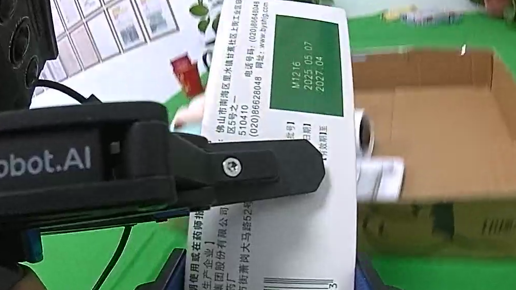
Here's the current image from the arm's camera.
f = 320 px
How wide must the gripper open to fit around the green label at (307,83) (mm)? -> About 29 mm.
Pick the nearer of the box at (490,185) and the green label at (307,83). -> The green label.
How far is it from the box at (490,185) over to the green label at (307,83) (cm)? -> About 25.8 cm.
